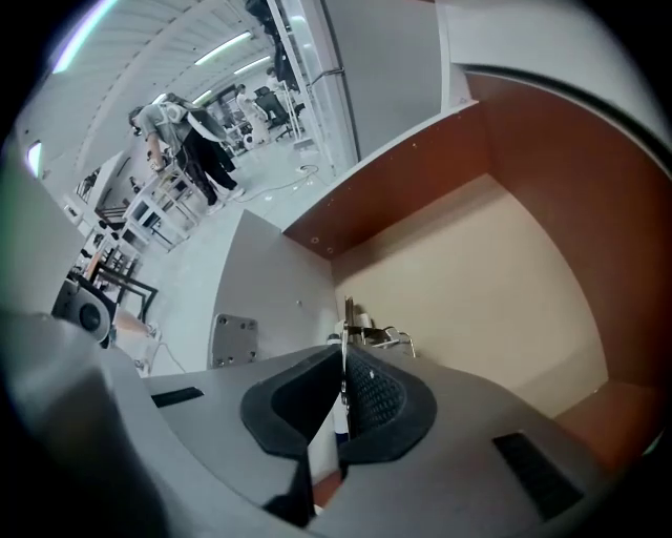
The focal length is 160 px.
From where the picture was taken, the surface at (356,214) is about 0.19 metres away.
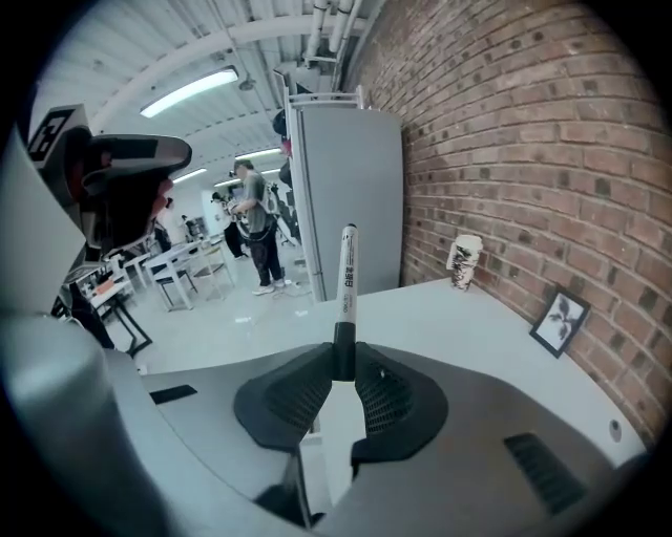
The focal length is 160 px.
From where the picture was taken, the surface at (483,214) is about 0.42 metres away.
